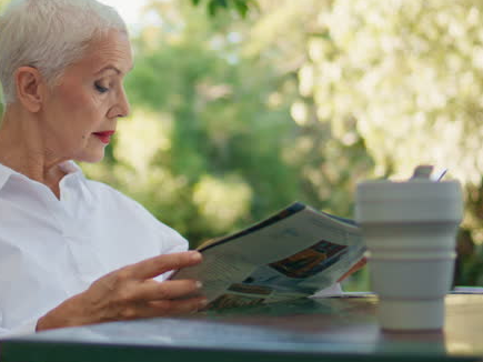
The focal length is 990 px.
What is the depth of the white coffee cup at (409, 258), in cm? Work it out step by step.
Endpoints: (418, 167), (418, 331)
Physical span ≈ 16.5 cm
Apparent span = 331 − 167 = 164 px
Depth = focal length × physical span ÷ apparent span = 990 × 16.5 ÷ 164 = 99.6 cm
